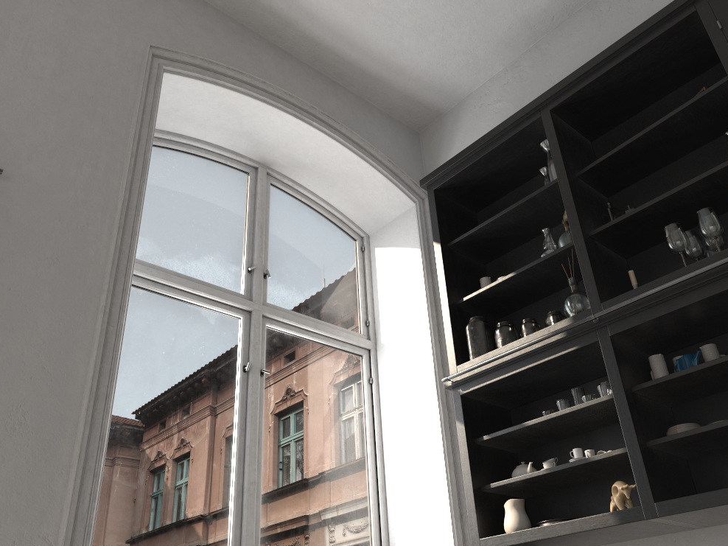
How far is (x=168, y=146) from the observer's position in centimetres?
375

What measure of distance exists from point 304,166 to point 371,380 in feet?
4.68

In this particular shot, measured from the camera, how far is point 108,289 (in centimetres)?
252

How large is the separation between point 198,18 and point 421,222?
1798mm

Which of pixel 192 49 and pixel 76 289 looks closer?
pixel 76 289

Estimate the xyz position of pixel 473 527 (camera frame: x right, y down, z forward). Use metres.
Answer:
(0.48, 1.11, 2.85)

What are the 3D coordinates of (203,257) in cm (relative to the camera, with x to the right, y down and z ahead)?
(-89, -9, 360)

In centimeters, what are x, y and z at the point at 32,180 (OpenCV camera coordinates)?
(-129, -36, 254)

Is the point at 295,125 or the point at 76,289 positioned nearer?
the point at 76,289

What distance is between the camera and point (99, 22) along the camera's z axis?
10.2 ft

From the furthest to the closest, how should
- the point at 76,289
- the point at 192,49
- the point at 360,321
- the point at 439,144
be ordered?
the point at 439,144
the point at 360,321
the point at 192,49
the point at 76,289

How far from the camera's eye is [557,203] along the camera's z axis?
3.33 m

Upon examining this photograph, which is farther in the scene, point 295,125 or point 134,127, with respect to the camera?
point 295,125

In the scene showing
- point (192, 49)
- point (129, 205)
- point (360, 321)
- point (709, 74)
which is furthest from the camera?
point (360, 321)

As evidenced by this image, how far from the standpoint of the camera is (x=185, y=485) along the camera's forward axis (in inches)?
117

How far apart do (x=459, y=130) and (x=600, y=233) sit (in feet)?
5.73

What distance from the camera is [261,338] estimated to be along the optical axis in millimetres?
3606

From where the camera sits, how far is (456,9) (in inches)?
153

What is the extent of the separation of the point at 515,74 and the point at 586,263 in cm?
181

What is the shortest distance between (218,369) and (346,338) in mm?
925

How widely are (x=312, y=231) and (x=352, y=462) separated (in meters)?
1.50

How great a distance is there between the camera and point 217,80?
11.5 ft

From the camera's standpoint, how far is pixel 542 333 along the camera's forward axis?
289cm
